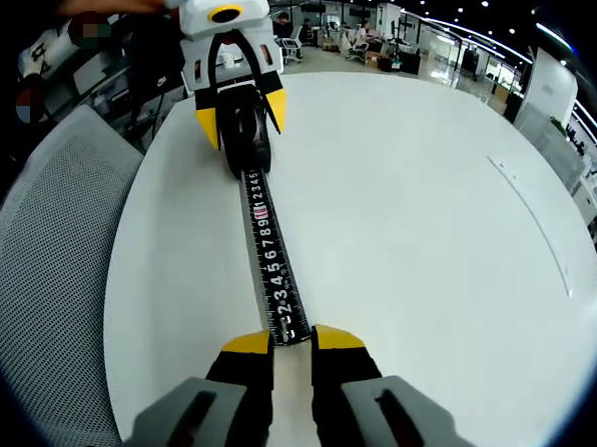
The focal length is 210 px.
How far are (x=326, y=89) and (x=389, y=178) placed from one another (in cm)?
29.7

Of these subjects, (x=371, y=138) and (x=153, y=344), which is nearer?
(x=153, y=344)

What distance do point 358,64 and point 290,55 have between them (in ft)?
4.701

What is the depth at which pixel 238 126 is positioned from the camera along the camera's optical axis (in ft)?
0.569

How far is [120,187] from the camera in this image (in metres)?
0.227

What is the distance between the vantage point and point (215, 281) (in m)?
0.150

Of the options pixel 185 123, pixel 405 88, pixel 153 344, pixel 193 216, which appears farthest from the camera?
pixel 405 88

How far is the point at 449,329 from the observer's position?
0.387ft

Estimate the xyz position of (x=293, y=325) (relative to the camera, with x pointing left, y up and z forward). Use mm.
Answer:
(3, -61, 116)

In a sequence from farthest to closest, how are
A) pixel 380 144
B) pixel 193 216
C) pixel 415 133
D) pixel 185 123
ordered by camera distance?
pixel 185 123, pixel 415 133, pixel 380 144, pixel 193 216

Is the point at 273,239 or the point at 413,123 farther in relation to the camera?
the point at 413,123

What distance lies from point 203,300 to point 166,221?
0.099m

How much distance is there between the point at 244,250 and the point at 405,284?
130 mm

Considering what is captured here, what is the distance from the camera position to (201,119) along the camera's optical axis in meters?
0.180

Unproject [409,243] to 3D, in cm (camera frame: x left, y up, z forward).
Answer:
(-9.6, -1.7, 16.5)

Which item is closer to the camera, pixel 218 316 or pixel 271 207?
pixel 218 316

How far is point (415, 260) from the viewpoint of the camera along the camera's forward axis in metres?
0.155

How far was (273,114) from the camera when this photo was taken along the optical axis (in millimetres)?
199

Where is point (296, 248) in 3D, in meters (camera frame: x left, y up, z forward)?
(0.001, -0.020, 0.166)

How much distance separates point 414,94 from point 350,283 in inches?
20.84

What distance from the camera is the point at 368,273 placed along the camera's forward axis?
151 millimetres

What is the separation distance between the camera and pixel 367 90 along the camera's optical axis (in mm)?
391

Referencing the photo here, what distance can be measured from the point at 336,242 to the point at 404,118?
0.292 m
